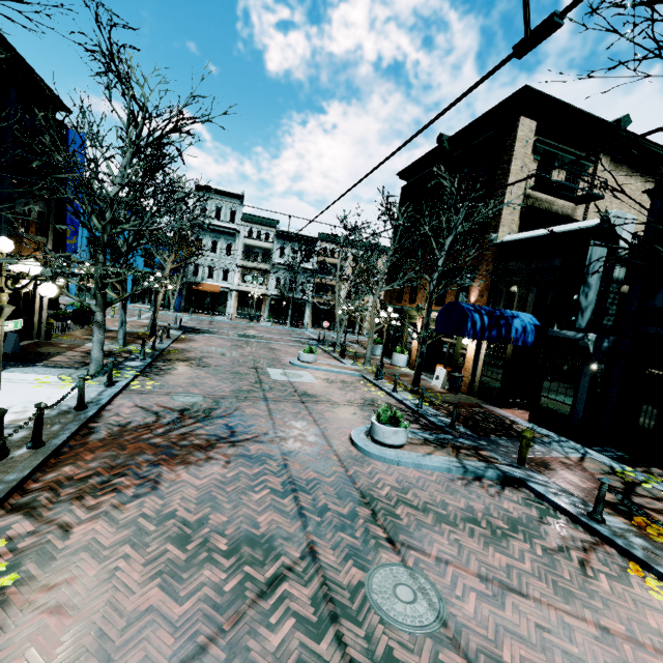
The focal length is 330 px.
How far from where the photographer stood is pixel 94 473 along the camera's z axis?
586 centimetres

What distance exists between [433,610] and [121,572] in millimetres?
3862

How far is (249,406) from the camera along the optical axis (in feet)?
34.3

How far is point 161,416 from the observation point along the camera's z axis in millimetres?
8672

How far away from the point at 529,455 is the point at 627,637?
18.8ft

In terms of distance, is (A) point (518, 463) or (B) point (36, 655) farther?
(A) point (518, 463)

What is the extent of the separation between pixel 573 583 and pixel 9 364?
15.2 metres

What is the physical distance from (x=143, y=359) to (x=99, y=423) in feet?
20.6

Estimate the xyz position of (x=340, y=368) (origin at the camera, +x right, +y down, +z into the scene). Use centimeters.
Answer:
(49, 204, 1836)

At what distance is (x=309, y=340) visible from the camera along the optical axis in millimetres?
29891

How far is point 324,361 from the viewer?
2058cm

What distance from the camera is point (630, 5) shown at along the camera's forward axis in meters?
5.66

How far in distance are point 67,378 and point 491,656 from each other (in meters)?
11.7

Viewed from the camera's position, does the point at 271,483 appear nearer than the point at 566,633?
No

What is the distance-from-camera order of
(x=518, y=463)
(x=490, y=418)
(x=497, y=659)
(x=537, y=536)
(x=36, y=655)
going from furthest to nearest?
(x=490, y=418)
(x=518, y=463)
(x=537, y=536)
(x=497, y=659)
(x=36, y=655)

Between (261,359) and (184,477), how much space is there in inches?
468

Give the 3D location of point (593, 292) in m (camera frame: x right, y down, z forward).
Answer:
(8.69, -1.29, 11.02)

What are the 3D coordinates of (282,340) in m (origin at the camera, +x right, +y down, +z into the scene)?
(-4.02, 0.72, 27.08)

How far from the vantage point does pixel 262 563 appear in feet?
14.7

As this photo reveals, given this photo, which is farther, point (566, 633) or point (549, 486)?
point (549, 486)

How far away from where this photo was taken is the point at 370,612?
3.99 meters

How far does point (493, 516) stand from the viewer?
6.43m

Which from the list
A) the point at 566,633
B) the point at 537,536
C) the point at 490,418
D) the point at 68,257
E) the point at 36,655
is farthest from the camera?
the point at 68,257
